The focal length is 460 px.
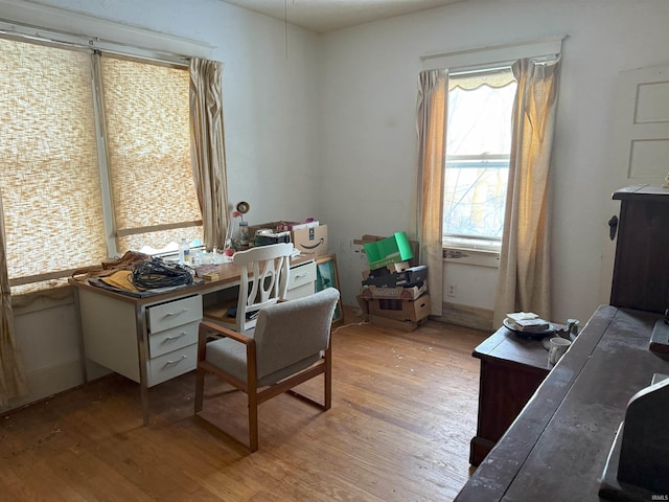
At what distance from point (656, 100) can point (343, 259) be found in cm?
274

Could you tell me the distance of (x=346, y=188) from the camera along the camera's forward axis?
436cm

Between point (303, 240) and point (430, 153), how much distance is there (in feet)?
4.10

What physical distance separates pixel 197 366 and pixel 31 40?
1.94 m

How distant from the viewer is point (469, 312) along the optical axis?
149 inches

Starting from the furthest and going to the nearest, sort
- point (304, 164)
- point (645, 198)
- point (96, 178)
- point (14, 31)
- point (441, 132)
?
point (304, 164) → point (441, 132) → point (96, 178) → point (14, 31) → point (645, 198)

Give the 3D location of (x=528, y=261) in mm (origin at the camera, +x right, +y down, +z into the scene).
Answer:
(1420, 80, 3334)

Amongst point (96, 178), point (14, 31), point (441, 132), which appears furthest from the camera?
point (441, 132)

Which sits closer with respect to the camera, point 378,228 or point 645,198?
point 645,198

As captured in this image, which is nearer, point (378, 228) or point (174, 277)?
point (174, 277)

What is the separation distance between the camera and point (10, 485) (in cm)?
197

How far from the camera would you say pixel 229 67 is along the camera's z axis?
351 cm

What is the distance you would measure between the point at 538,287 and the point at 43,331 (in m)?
3.30

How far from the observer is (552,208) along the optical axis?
10.8 feet

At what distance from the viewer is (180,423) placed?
2.45 meters

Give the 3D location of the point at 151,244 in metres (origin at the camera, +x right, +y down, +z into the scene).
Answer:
(-1.25, -0.05, 3.10)

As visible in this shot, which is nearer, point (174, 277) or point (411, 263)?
point (174, 277)

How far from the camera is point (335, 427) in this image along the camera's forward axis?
2404 mm

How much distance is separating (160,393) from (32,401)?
0.70m

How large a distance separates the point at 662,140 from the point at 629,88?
38 centimetres

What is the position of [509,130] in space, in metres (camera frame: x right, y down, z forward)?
(1.32, -0.91, 3.43)

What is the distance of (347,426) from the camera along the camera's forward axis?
2.41 meters

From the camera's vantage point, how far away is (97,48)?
8.80 ft
